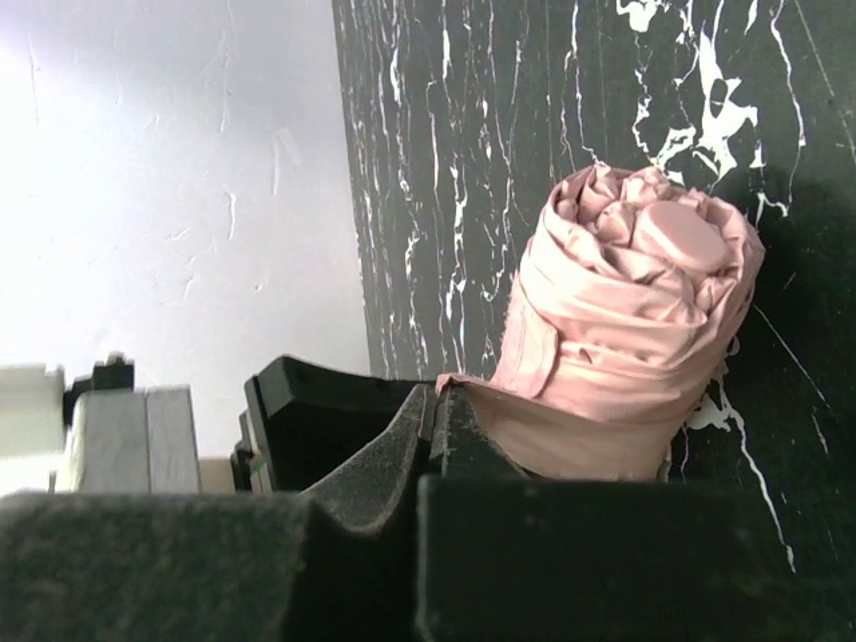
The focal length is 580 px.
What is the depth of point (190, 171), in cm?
68.6
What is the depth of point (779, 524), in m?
0.16
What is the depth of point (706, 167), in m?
0.17
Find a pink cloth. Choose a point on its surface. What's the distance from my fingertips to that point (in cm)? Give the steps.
Where the fingertips would meet: pixel (437, 395), depth ≈ 14.9 cm
Pink cloth: pixel (642, 260), depth ≈ 13.7 cm
Forward = object depth − fingertip depth = 13.7 − 14.9 = -1.2 cm
Right of the fingertips ≈ 4.9 cm
Down from the fingertips ≈ -3.3 cm
Total distance = √(forward² + right² + down²) = √((-1.2)² + 4.9² + (-3.3)²) = 6.0 cm
